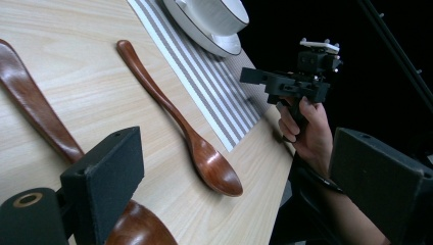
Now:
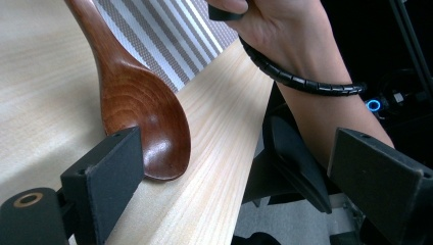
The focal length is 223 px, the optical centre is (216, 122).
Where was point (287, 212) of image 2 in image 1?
out of view
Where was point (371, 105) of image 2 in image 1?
hidden
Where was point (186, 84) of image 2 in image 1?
[239, 141]
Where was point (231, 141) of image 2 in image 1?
[266, 180]
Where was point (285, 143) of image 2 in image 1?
[309, 191]
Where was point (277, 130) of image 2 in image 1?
[302, 179]
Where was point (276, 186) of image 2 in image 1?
[303, 231]
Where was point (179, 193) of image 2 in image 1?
[238, 204]
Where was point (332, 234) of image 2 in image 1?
out of view
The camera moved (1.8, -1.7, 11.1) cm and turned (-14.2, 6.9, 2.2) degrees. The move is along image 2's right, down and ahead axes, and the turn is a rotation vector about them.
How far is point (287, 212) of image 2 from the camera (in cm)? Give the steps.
Same point in image 1: out of view, so can't triangulate
Depth ≈ 148.0 cm
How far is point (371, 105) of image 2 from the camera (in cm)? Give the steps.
Same point in image 1: hidden, so can't triangulate
Depth ≈ 111.3 cm
